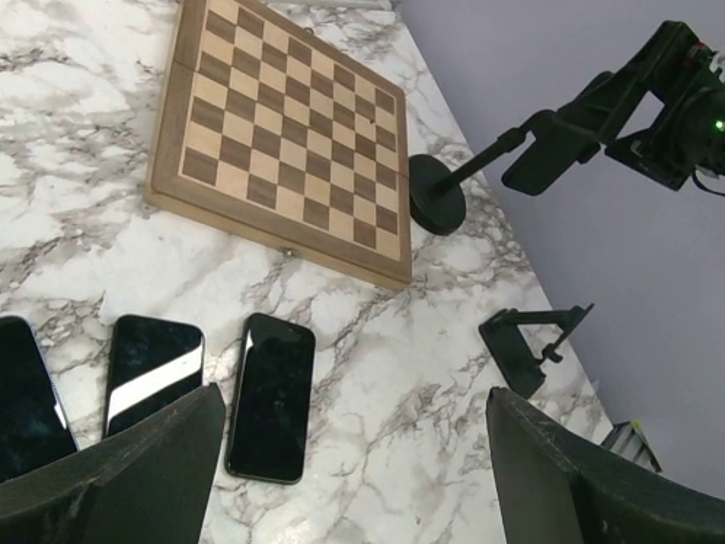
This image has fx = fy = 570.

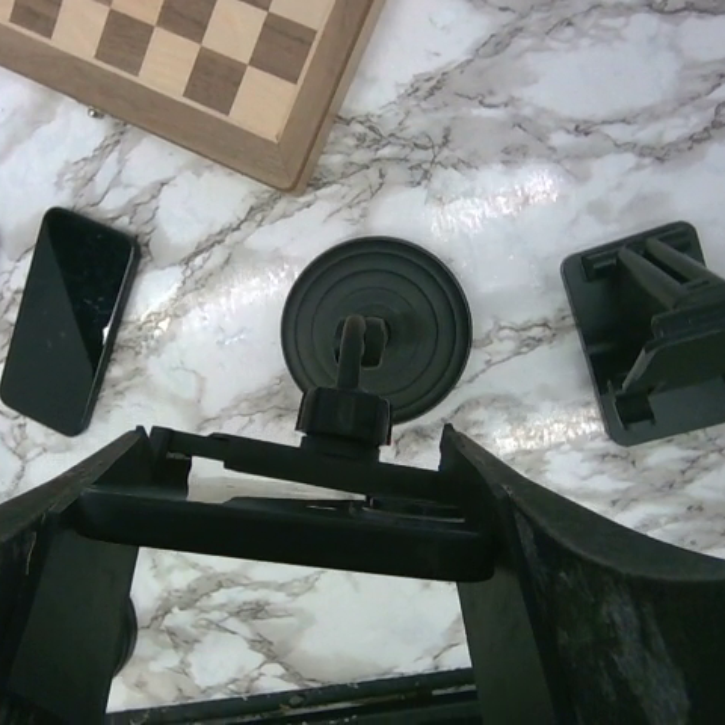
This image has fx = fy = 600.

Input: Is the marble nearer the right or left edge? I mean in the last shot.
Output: Right
